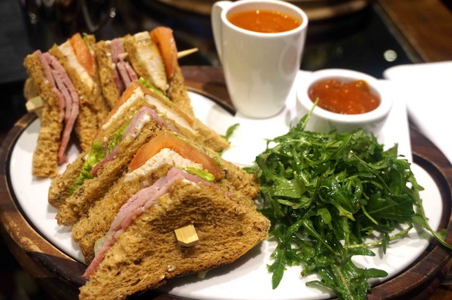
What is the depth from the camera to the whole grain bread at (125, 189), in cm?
34.0
